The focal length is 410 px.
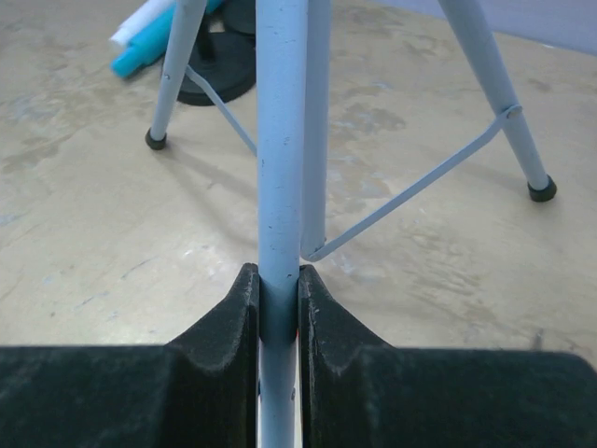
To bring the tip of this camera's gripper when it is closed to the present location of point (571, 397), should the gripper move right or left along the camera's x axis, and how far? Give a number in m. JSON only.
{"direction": "right", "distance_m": 0.029}

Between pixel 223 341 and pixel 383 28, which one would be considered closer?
pixel 223 341

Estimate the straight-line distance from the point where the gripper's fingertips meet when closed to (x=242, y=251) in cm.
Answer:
18.4

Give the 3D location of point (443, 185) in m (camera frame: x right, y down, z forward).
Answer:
(0.125, -0.033, 0.355)

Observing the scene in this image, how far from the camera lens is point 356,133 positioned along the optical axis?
0.39 m

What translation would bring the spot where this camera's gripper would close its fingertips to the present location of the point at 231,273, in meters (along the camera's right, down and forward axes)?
(-0.046, 0.022, 0.169)

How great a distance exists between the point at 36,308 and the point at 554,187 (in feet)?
1.41

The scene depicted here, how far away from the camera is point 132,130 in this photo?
40.8cm

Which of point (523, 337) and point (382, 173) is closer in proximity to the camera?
point (523, 337)

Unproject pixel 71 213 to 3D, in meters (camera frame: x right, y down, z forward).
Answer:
(-0.205, -0.010, 0.357)

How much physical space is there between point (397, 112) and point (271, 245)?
327 millimetres

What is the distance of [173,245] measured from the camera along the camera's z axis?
335mm

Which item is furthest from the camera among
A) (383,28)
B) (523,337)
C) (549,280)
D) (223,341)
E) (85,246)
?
(383,28)

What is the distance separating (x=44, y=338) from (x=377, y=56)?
0.42 meters

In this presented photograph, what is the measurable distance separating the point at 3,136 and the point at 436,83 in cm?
45.6

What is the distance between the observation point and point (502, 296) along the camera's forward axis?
0.982ft

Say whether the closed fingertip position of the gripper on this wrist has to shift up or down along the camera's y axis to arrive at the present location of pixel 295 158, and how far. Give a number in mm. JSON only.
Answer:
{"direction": "up", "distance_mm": 35}

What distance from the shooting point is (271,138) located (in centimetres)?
10.7

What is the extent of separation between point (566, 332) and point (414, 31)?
35.7 centimetres

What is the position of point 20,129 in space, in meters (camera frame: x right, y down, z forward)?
(-0.295, -0.101, 0.417)

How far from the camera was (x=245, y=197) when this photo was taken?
0.36 meters

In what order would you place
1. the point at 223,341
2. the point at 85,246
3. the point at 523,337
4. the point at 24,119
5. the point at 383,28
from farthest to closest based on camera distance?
1. the point at 383,28
2. the point at 24,119
3. the point at 85,246
4. the point at 523,337
5. the point at 223,341

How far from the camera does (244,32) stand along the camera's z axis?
461mm

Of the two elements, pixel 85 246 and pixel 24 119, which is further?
pixel 24 119

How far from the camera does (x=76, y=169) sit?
0.38 m

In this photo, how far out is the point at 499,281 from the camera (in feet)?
1.00

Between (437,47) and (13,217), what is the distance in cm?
46.6
